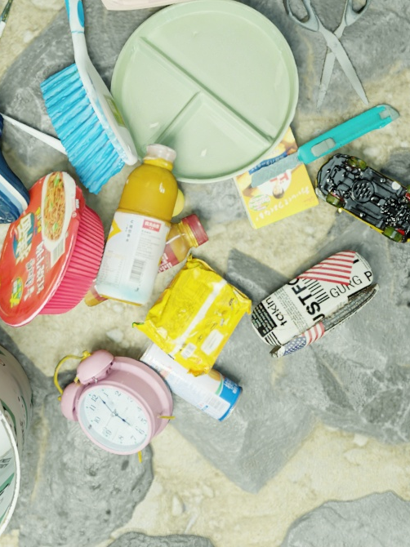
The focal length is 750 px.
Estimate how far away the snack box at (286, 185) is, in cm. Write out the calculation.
Opposite edges: (288, 128), (317, 205)
Real span across the view ≈ 10.4 cm
Span in pixels = √((317 - 288)² + (205 - 128)²) = 82 px
Depth = focal length · real span / span in pixels = 750 · 10.4 / 82 = 95.1 cm
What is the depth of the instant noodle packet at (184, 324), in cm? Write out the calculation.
Opposite edges: (225, 280), (165, 353)
Real span across the view ≈ 11.8 cm
Span in pixels = √((225 - 165)² + (353 - 280)²) = 94 px
Depth = focal length · real span / span in pixels = 750 · 11.8 / 94 = 94.1 cm
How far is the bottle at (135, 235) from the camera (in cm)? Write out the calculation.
Opposite edges: (166, 145), (118, 300)
Real span across the view ≈ 19.2 cm
Span in pixels = √((166 - 118)² + (300 - 145)²) = 162 px
Depth = focal length · real span / span in pixels = 750 · 19.2 / 162 = 88.9 cm
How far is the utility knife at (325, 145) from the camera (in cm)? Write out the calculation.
Opposite edges: (250, 183), (396, 110)
Real span across the view ≈ 20.2 cm
Span in pixels = √((396 - 250)² + (183 - 110)²) = 163 px
Depth = focal length · real span / span in pixels = 750 · 20.2 / 163 = 92.9 cm
